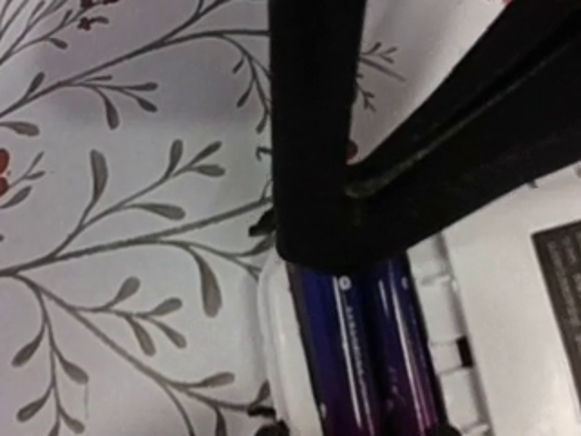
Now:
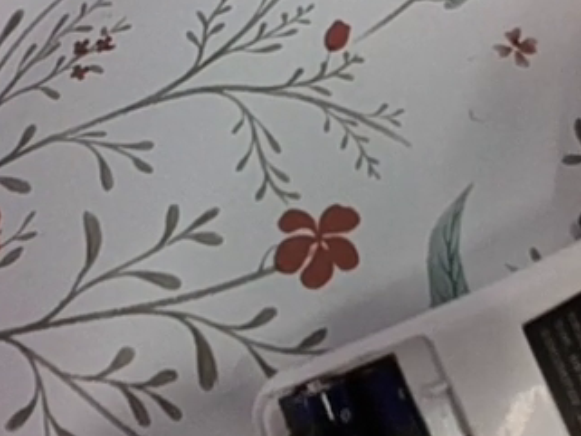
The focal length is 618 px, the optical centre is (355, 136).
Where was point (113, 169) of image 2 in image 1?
[118, 109]
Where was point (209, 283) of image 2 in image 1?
[212, 212]
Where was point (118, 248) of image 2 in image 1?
[124, 183]
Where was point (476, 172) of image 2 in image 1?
hidden
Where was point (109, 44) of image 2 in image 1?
out of view
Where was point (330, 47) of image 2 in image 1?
out of view
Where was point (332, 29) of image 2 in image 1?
out of view
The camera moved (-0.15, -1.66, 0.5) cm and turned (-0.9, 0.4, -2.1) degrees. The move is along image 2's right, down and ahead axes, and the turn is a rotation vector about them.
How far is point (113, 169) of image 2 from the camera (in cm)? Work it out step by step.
In image 1: (118, 109)
Lens distortion: too large to triangulate
Estimated depth ≈ 12.2 cm
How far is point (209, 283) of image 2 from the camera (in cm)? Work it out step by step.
In image 1: (212, 212)
Lens distortion: too large to triangulate
Estimated depth ≈ 11.7 cm
